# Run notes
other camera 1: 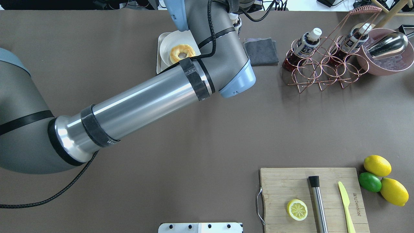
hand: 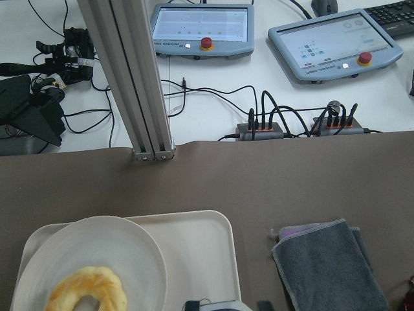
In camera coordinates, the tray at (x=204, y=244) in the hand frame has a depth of 44.6 centimeters.
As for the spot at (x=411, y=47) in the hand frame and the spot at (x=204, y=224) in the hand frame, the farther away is the spot at (x=411, y=47) in the hand frame.
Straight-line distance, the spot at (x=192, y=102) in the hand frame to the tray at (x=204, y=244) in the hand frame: 39.1 centimeters.
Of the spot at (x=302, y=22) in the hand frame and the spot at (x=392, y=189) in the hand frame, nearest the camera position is the spot at (x=392, y=189) in the hand frame.
